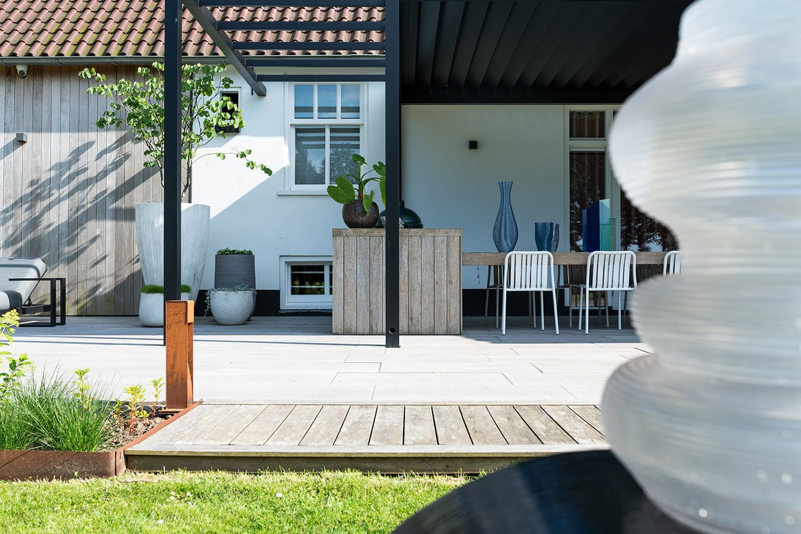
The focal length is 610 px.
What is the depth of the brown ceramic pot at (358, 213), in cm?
567.6
